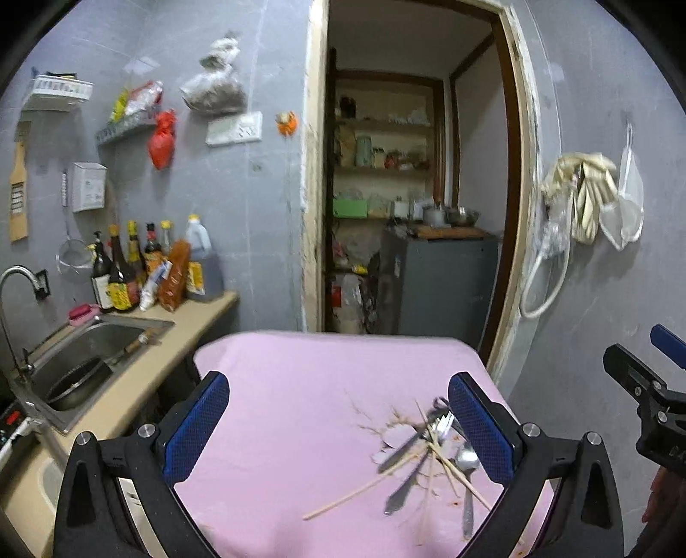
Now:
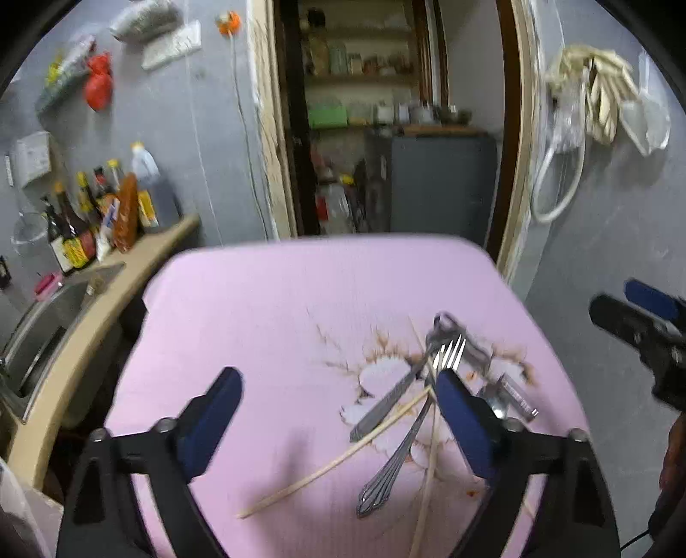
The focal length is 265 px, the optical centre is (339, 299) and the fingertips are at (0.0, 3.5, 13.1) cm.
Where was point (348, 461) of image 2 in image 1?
[377, 483]
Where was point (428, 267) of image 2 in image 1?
[431, 365]
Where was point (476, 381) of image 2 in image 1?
[460, 441]
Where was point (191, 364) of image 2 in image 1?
[260, 422]
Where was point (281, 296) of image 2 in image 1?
[325, 379]
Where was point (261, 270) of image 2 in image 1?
[309, 358]
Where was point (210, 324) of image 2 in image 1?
[272, 393]
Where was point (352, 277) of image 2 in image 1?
[377, 370]
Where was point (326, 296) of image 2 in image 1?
[358, 382]
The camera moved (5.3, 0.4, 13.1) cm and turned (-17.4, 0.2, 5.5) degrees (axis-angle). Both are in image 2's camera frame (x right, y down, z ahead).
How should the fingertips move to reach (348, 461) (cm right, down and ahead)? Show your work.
Same point in image 1: (377, 483)
Lens distortion: too large to triangulate
Depth by eye ≈ 17.1 cm
Right of the camera ≈ 0.6 cm
Down from the camera ≈ 12.1 cm
Offset = (right, down, depth) - fingertips = (0.6, 12.1, 17.1) - (0.0, 3.5, 13.1) = (0.6, 8.6, 4.0) cm
Would closing now pinch that exact spot? no
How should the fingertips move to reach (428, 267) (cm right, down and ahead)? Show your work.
Same point in image 1: (431, 365)
Lens distortion: small
Without the rotation = (431, 365) rotated by (17.4, -0.2, -5.5) degrees = (430, 274)
Shift in y = 274 - 267 = 7 px, too small to triangulate
Depth by eye ≈ 34.6 cm
Right of the camera ≈ 12.2 cm
Down from the camera ≈ -4.3 cm
Offset = (right, down, depth) - fingertips = (12.2, -4.3, 34.6) - (0.0, 3.5, 13.1) = (12.2, -7.8, 21.5) cm
Would closing now pinch that exact spot? no
